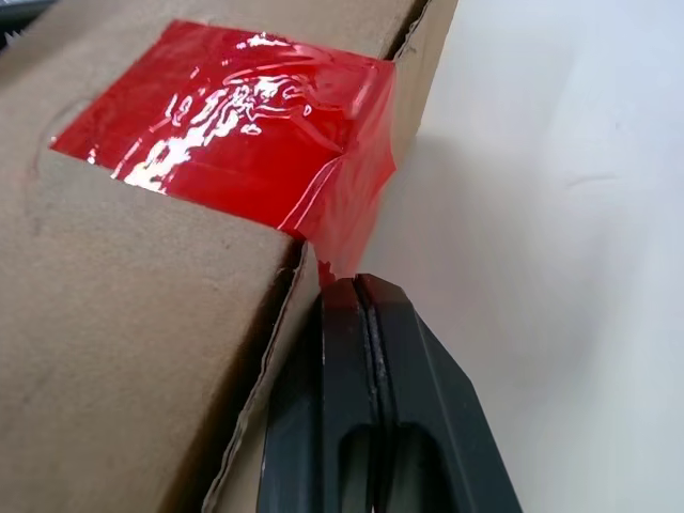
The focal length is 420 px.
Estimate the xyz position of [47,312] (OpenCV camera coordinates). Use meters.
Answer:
(-0.046, 0.009, 0.067)

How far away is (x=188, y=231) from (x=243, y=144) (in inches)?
0.79

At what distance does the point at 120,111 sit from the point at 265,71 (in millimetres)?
31

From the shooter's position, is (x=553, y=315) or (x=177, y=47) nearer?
(x=177, y=47)

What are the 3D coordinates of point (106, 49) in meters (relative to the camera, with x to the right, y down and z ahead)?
(-0.053, -0.048, 0.097)

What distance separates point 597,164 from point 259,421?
157mm

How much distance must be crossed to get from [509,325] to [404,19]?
0.308 feet

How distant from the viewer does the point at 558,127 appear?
16.6 centimetres

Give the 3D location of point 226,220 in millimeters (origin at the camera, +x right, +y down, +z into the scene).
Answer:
(-18, -6, 71)

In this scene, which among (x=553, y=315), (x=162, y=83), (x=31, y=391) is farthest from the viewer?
(x=553, y=315)

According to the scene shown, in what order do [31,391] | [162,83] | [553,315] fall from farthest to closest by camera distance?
[553,315], [162,83], [31,391]

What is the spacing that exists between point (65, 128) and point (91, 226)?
0.087 feet

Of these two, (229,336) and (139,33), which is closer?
(229,336)

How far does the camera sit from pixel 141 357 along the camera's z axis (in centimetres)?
6.3

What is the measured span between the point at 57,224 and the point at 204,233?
0.092 feet

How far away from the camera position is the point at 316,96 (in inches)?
3.29

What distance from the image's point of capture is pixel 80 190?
3.05 inches

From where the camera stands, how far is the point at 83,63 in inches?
3.73

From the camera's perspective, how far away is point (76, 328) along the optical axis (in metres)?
0.066

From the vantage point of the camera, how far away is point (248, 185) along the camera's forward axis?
0.244 feet

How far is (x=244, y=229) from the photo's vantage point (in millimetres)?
70

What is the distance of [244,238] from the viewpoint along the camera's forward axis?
69mm
